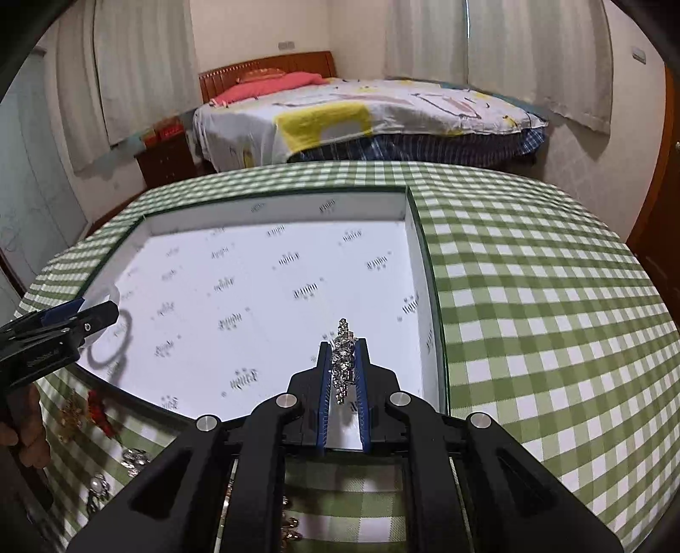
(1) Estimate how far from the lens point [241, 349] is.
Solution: 0.159 m
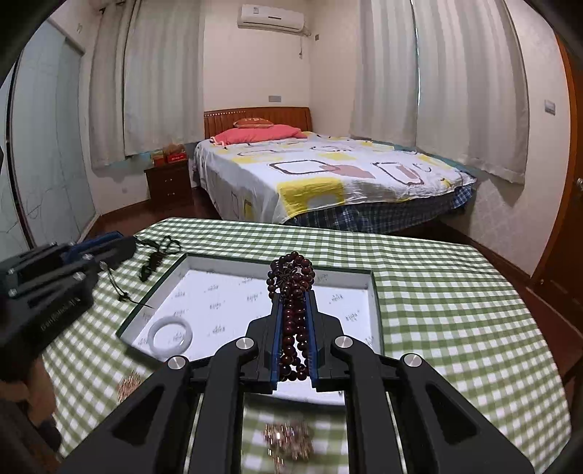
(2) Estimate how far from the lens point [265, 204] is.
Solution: 0.653 m
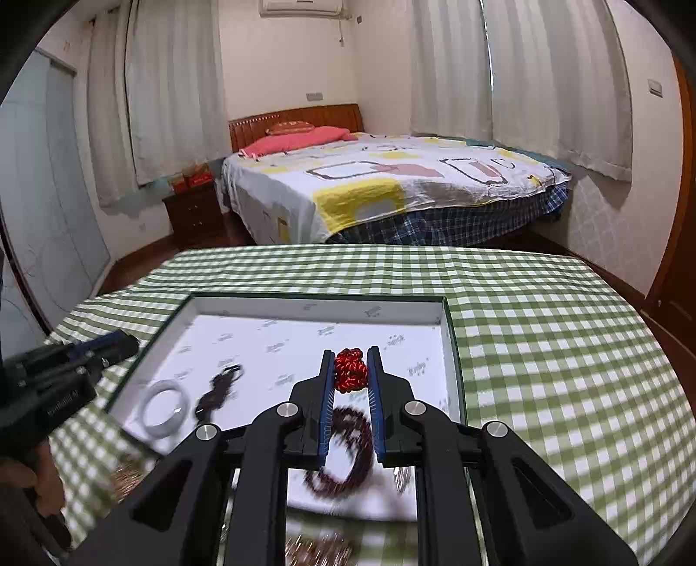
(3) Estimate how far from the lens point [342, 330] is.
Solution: 0.295 m
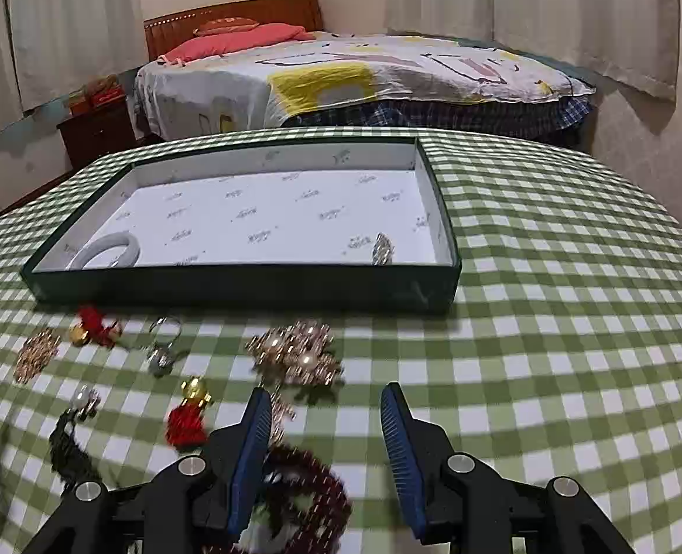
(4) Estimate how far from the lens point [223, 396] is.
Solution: 0.168 m
